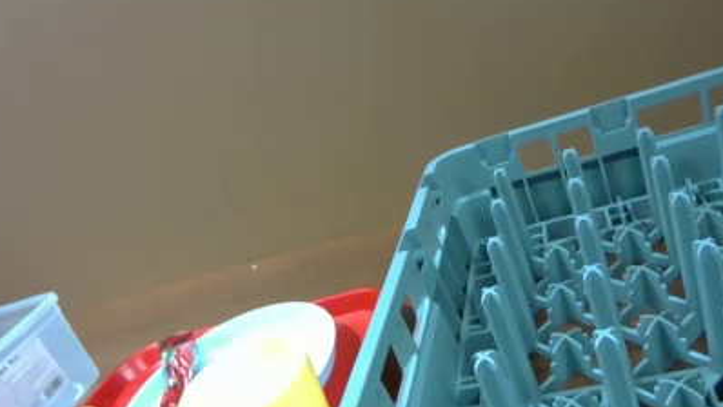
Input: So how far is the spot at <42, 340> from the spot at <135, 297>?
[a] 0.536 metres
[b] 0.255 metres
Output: b
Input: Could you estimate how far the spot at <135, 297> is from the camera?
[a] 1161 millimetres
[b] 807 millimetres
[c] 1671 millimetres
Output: b
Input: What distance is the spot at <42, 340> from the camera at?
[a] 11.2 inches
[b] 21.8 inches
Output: b
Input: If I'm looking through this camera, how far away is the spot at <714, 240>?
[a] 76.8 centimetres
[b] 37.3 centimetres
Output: b
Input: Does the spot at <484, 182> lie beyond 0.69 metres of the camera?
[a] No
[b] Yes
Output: a
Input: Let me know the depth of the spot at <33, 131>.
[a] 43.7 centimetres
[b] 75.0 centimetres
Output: b
